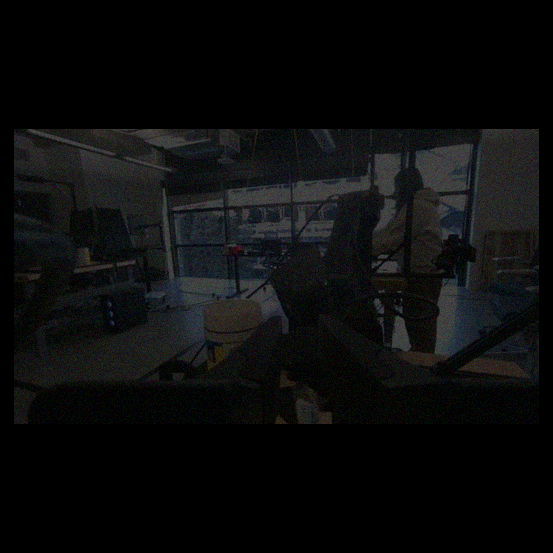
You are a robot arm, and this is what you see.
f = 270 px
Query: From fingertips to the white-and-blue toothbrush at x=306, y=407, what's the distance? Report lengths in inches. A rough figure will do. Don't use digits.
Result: eight inches
